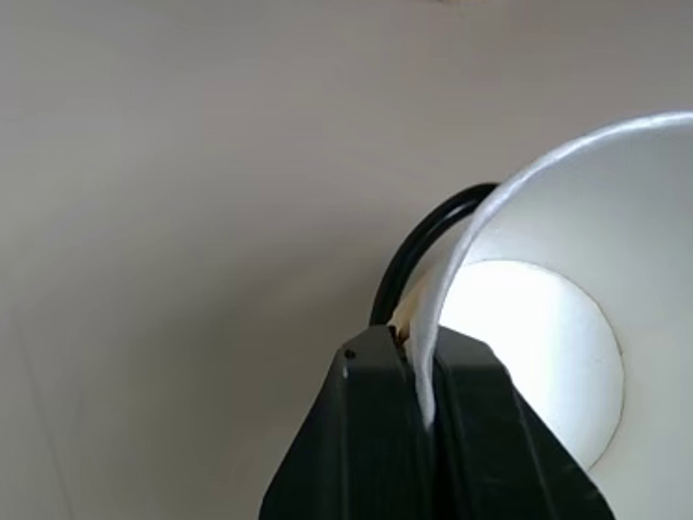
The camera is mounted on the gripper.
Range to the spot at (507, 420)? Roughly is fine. Approx. 7 centimetres
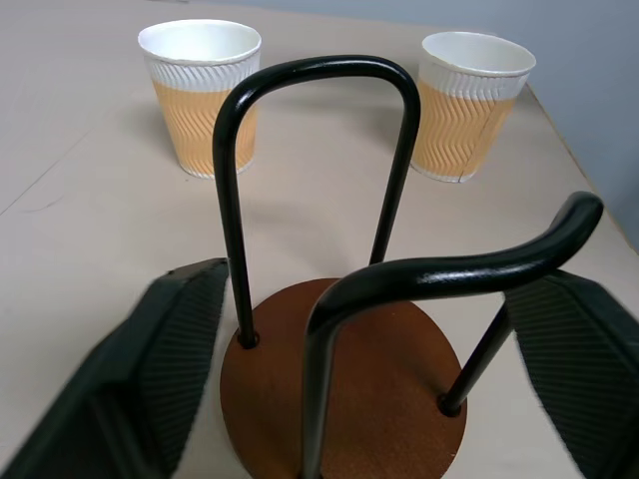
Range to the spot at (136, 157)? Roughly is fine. Approx. 29 centimetres
